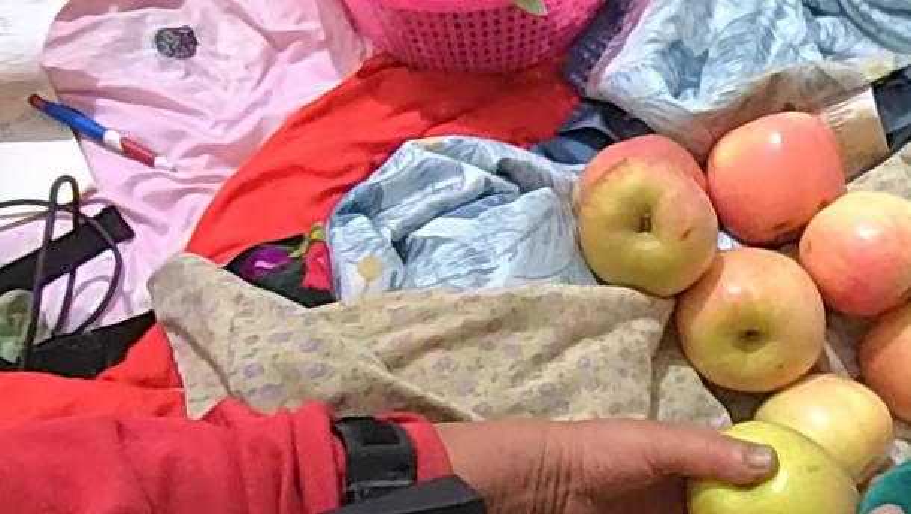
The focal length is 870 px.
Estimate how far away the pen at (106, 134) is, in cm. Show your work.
Edges: (29, 96), (167, 170)
Actual span across the line of sight ~ 13.0 cm
Span in pixels = sqrt((167 - 29)**2 + (170 - 96)**2) = 157 px
Depth = focal length * actual span / span in pixels = 870 * 13.0 / 157 = 72.0 cm
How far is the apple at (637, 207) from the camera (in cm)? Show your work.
Edges: (655, 135), (656, 297)
Actual span across the line of sight ~ 10.4 cm
Span in pixels = sqrt((656 - 655)**2 + (297 - 135)**2) = 162 px
Depth = focal length * actual span / span in pixels = 870 * 10.4 / 162 = 55.9 cm
